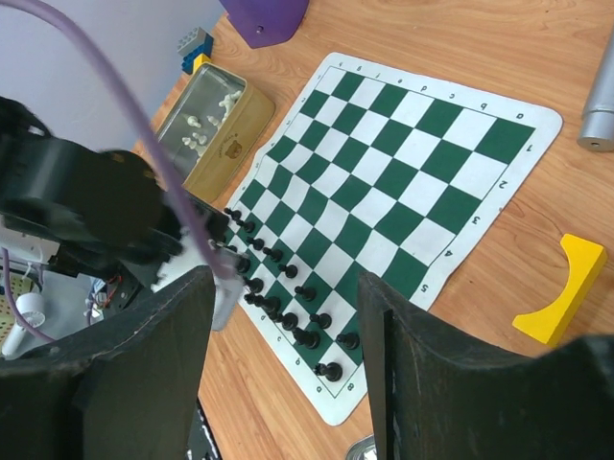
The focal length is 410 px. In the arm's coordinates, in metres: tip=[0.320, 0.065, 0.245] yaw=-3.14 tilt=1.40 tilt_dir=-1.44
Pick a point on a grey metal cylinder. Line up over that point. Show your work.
Grey metal cylinder: at (599, 139)
Spot straight below the gripper: (471, 363)
Gap right in the picture: about 0.124 m
Gap up in the picture: about 0.139 m
Picture right, in the arm's axes = (cos(yaw), sin(yaw)) = (cos(-3.14), sin(-3.14)) = (-1.000, -0.002)
Picture up, in the arm's axes = (-sin(yaw), cos(yaw)) = (0.002, -1.000)
Move = gap right * picture right + gap up * picture up = 0.124 * (-1.000, -0.002) + 0.139 * (0.002, -1.000) = (-0.124, -0.139) m
New position = tip + move = (0.320, 0.065) + (-0.124, -0.139) = (0.196, -0.074) m
Length of the move = sqrt((-0.124)^2 + (-0.139)^2) = 0.186 m
Lined up already (within 0.02 m)? 0.186 >= 0.02, so no
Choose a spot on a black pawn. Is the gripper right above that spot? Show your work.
Black pawn: at (328, 371)
Spot straight below the gripper: (471, 363)
Gap right in the picture: about -0.124 m
Gap up in the picture: about 0.004 m
Picture right, in the arm's axes = (cos(yaw), sin(yaw)) = (cos(-3.14), sin(-3.14)) = (-1.000, -0.002)
Picture up, in the arm's axes = (-sin(yaw), cos(yaw)) = (0.002, -1.000)
Move = gap right * picture right + gap up * picture up = -0.124 * (-1.000, -0.002) + 0.004 * (0.002, -1.000) = (0.124, -0.004) m
New position = tip + move = (0.320, 0.065) + (0.124, -0.004) = (0.444, 0.061) m
Length of the move = sqrt(0.124^2 + (-0.004)^2) = 0.124 m
Lined up (within 0.02 m)? 0.124 >= 0.02, so no
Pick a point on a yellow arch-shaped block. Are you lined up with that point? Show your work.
Yellow arch-shaped block: at (545, 323)
Spot straight below the gripper: (471, 363)
Gap right in the picture: about 0.059 m
Gap up in the picture: about 0.016 m
Picture right, in the arm's axes = (cos(yaw), sin(yaw)) = (cos(-3.14), sin(-3.14)) = (-1.000, -0.002)
Picture up, in the arm's axes = (-sin(yaw), cos(yaw)) = (0.002, -1.000)
Move = gap right * picture right + gap up * picture up = 0.059 * (-1.000, -0.002) + 0.016 * (0.002, -1.000) = (-0.059, -0.016) m
New position = tip + move = (0.320, 0.065) + (-0.059, -0.016) = (0.261, 0.049) m
Length of the move = sqrt((-0.059)^2 + (-0.016)^2) = 0.061 m
Lined up (within 0.02 m)? 0.061 >= 0.02, so no
